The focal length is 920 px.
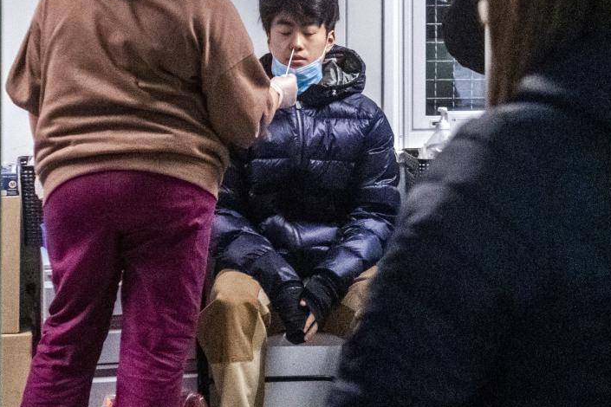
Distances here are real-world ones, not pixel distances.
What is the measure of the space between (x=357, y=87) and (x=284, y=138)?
310mm

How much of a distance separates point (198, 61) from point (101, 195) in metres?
0.36

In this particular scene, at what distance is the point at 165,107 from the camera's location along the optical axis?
6.61 feet

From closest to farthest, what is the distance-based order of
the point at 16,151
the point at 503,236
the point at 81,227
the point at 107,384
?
1. the point at 503,236
2. the point at 81,227
3. the point at 107,384
4. the point at 16,151

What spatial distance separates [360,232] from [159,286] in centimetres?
92

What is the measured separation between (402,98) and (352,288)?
1143 millimetres

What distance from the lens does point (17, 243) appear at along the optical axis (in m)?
2.96

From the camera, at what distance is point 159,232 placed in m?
2.07

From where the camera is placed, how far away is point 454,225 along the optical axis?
71cm

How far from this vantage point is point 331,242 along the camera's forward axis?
291 cm

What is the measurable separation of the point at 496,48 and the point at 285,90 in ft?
5.64

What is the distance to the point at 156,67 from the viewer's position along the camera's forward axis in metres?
2.01

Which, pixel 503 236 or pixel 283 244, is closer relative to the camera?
pixel 503 236

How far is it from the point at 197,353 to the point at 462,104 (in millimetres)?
1628

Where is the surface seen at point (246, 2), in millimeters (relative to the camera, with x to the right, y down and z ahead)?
(-231, -796, 3627)

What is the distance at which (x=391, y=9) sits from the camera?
3.61 meters

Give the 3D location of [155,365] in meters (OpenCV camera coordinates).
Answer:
(-0.34, 0.37, 2.14)

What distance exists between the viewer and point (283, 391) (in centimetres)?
269

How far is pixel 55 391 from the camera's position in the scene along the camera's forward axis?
209cm

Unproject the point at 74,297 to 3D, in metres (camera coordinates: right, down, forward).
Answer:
(-0.50, 0.21, 2.07)

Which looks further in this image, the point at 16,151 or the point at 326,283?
the point at 16,151

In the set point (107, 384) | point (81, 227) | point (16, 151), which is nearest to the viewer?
point (81, 227)

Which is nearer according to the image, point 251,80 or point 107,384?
point 251,80
